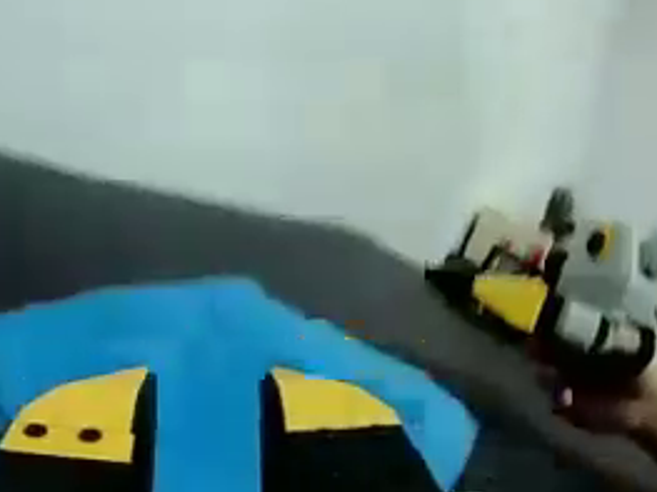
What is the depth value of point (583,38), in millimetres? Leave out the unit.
1662
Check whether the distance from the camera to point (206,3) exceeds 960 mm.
no
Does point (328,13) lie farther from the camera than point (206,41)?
yes
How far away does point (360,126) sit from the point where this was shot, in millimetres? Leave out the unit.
843
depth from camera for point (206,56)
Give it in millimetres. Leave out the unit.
556
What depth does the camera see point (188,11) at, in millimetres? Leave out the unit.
508
